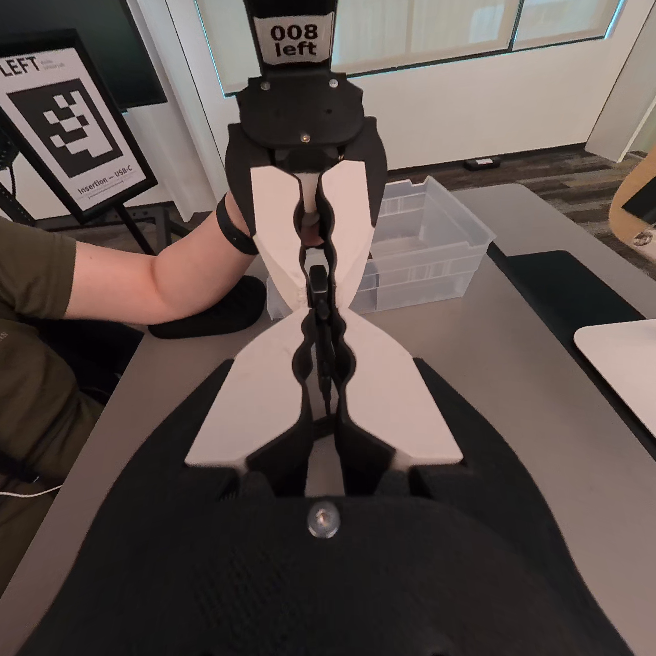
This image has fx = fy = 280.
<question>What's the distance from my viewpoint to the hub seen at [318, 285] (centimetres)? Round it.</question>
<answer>around 14 centimetres</answer>
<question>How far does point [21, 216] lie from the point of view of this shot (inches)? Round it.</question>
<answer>around 56 inches</answer>
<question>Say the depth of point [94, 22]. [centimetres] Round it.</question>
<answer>around 89 centimetres</answer>
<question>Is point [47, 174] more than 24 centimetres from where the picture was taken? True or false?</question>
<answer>true</answer>
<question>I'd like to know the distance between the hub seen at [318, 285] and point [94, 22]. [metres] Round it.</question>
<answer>around 1.44 metres</answer>
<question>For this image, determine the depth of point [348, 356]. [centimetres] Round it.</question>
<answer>around 10 centimetres</answer>
